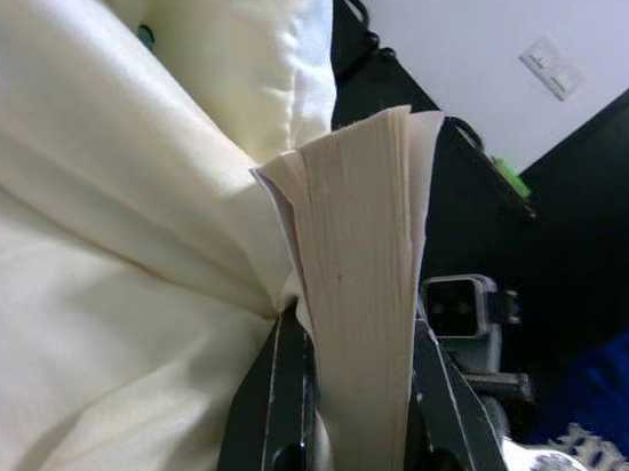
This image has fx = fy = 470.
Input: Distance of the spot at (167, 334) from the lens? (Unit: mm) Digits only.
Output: 93
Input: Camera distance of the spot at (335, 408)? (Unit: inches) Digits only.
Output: 3.1
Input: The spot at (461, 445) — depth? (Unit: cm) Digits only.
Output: 6.8
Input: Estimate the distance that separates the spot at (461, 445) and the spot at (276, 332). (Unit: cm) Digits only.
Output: 3.5
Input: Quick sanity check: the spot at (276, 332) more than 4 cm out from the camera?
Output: Yes.
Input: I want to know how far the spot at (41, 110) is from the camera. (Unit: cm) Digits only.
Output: 8.5
